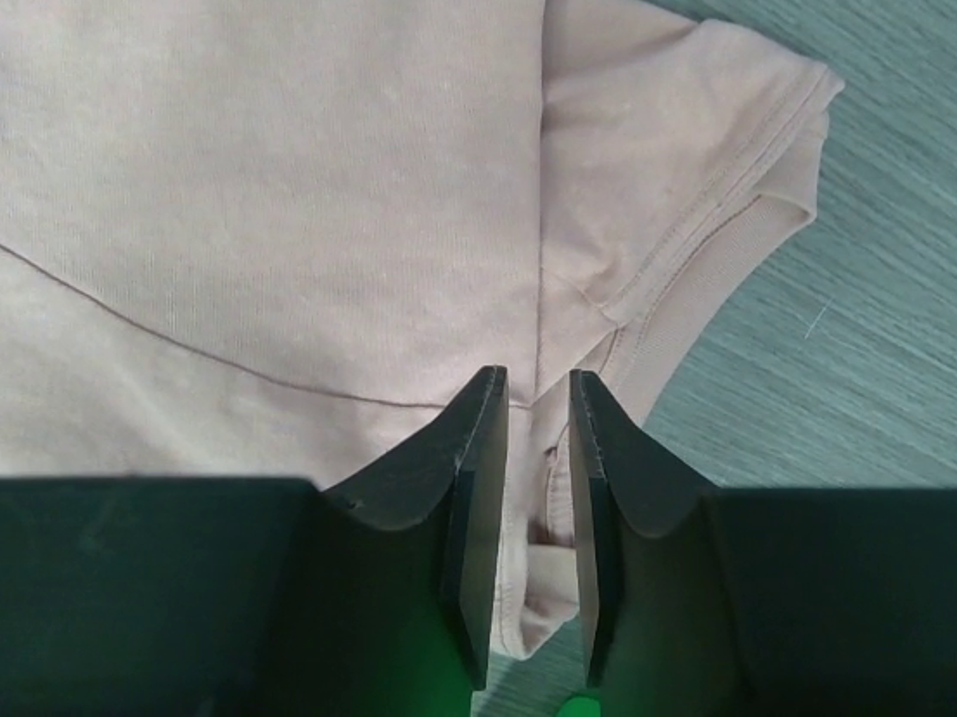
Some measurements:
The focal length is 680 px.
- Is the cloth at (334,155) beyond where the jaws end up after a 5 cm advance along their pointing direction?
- Yes
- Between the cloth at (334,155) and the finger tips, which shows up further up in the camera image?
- The cloth at (334,155)
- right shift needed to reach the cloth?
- No
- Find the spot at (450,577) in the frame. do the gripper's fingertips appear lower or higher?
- Higher
